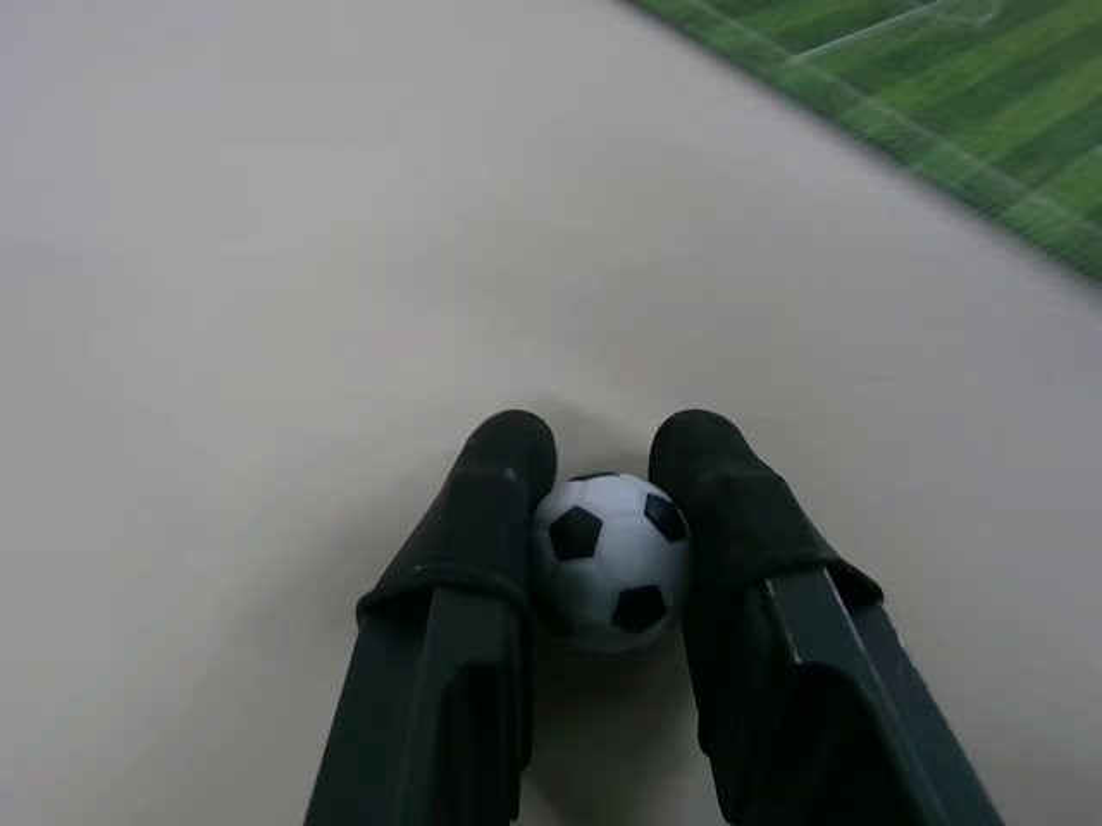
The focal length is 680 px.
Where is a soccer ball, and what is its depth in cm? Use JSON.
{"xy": [606, 554], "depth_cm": 7.5}
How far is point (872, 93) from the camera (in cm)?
19.2
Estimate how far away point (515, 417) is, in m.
0.095
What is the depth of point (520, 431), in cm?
9.1
